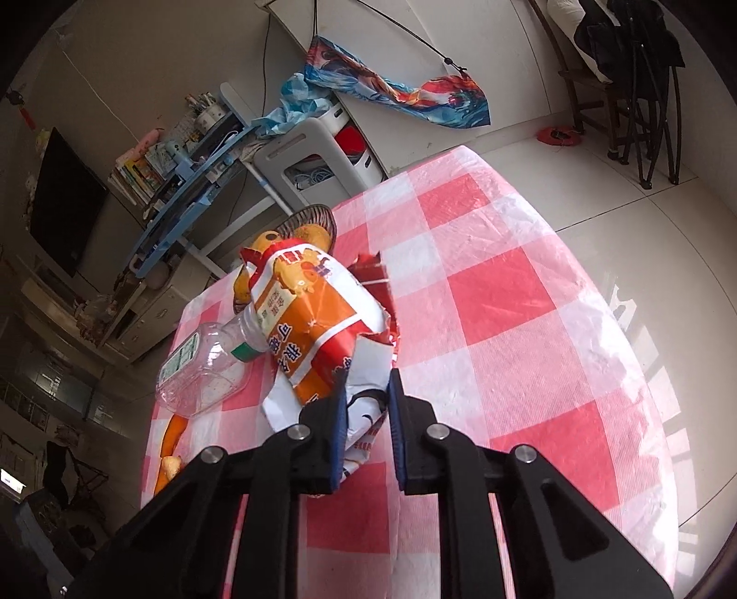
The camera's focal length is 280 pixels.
Q: Give me the direct distance from the spot at (595,203) to the snack bag seen at (318,318). No need to be exact.
A: 91 cm
Q: Tell me the distance between the camera and the snack bag seen at (318,318). No need to be exact.
A: 15 cm
Q: how far is the spot at (380,505) from the spot at (569,149) in real life
No need to be exact.
A: 125 cm
Q: From where this photo was taken, how far away is the spot at (595,203)? No need to be exact.
A: 61 cm
Q: Give me the range from the camera to the spot at (250,331). No need to be exact.
A: 20 cm
